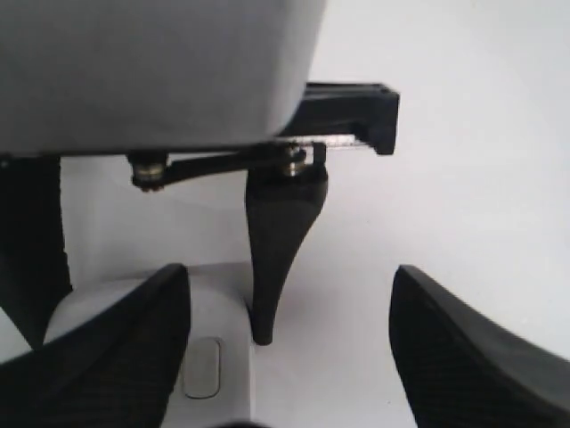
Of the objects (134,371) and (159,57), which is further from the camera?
(134,371)

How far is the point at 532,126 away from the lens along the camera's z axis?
0.750 ft

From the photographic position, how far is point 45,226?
154mm

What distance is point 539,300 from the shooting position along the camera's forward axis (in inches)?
7.33

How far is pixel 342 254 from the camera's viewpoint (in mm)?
194

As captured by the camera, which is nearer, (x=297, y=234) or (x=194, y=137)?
(x=194, y=137)

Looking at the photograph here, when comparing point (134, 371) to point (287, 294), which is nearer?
point (134, 371)

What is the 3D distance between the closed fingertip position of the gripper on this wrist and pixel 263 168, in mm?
43

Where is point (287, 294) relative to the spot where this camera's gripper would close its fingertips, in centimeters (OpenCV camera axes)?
(0.0, 0.8, 6.6)

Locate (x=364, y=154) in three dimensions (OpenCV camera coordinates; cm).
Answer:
(4.0, -2.1, 22.0)

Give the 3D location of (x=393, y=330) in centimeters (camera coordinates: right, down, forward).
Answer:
(2.9, 3.6, 11.8)

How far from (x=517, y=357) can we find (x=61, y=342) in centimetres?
7.7

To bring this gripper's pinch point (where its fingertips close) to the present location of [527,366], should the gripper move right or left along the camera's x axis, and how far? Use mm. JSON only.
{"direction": "right", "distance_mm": 36}

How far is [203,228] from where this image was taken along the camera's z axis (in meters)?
0.201

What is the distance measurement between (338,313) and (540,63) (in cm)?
18.5

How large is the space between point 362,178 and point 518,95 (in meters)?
0.102

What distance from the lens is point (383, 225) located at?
0.662 feet

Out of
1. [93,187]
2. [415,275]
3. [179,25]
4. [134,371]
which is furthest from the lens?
[93,187]

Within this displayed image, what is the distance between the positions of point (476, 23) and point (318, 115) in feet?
0.619

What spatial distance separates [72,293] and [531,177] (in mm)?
208

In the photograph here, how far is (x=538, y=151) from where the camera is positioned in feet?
0.725

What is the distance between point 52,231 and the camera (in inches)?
6.23

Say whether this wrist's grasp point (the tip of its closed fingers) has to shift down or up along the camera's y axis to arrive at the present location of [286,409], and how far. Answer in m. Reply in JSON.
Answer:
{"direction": "down", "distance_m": 0.046}

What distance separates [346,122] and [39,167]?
4.08 inches

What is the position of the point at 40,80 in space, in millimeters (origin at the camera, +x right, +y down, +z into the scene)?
(-27, -13, 49)

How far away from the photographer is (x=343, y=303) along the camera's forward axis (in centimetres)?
18.4

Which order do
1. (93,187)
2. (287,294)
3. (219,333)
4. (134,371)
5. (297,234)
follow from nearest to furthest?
1. (134,371)
2. (297,234)
3. (219,333)
4. (287,294)
5. (93,187)
